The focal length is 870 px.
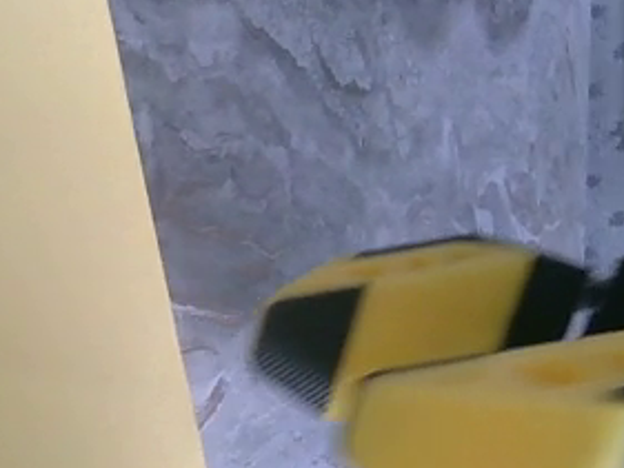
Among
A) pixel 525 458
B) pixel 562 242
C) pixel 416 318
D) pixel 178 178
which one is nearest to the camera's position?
pixel 525 458

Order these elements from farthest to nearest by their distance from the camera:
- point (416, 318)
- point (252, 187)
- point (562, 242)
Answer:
point (562, 242)
point (252, 187)
point (416, 318)

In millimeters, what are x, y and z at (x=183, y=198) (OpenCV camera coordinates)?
(-31, -8, 206)

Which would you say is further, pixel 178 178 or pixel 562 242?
pixel 562 242

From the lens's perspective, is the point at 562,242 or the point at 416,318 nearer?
the point at 416,318

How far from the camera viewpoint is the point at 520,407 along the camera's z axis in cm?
12.1

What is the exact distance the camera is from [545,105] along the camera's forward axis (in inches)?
20.35

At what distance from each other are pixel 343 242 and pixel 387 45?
0.07 m

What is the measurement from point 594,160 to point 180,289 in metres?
0.50

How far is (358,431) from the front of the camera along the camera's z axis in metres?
0.13

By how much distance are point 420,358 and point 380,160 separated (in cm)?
13.5

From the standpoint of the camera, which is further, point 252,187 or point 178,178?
point 252,187

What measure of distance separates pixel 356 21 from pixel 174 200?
0.379 ft

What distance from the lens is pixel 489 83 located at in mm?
420

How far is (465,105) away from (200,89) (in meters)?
0.20

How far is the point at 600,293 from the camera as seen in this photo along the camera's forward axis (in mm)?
201

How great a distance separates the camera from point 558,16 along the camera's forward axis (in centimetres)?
53.3

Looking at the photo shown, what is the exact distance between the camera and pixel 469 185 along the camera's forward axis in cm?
40.0

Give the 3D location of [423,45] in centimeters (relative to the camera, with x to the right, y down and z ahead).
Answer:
(3.9, -6.8, 34.3)

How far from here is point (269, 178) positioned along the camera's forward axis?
0.24 metres

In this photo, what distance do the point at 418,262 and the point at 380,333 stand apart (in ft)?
0.06

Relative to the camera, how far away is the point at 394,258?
196mm

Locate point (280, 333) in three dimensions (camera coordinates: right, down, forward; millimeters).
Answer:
(-6, 20, 173)
